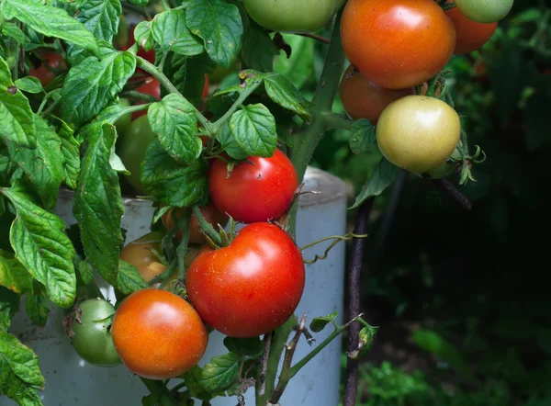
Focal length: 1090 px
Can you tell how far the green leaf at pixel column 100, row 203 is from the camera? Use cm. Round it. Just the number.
68
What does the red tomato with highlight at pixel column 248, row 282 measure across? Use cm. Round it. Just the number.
8
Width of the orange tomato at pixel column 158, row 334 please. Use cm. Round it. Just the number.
6
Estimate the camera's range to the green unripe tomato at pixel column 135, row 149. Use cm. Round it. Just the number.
85
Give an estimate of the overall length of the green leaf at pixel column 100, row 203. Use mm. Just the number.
97
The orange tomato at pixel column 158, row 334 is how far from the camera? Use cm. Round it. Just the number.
72
